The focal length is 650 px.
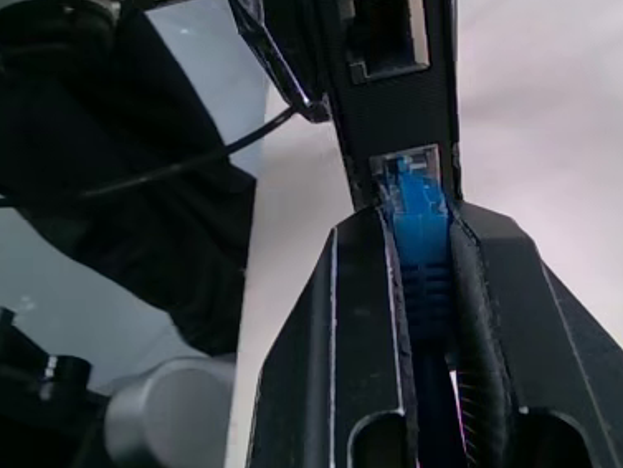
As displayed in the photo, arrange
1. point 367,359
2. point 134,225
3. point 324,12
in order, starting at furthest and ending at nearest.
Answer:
1. point 134,225
2. point 324,12
3. point 367,359

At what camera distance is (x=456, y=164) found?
0.358 ft

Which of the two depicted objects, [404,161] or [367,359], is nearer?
[367,359]

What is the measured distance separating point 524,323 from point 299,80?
62 mm

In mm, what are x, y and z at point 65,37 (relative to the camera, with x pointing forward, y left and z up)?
(295, 110, 89)

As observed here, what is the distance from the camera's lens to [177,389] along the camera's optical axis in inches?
17.63

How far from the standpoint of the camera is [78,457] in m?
0.442

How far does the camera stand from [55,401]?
1.742 feet

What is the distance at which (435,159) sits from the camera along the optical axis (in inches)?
4.21

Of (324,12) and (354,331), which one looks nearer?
(354,331)

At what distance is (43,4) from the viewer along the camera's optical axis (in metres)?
0.285

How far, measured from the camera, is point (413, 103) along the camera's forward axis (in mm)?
100

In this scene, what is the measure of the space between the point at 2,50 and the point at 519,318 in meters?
0.300

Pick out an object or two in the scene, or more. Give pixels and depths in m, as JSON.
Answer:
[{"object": "box", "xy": [346, 2], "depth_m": 0.089}]

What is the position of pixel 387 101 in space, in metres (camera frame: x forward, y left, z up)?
(0.099, -0.012, 0.021)

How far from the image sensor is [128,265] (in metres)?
0.912

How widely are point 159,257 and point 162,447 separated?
50.8 cm

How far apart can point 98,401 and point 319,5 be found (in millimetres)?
508
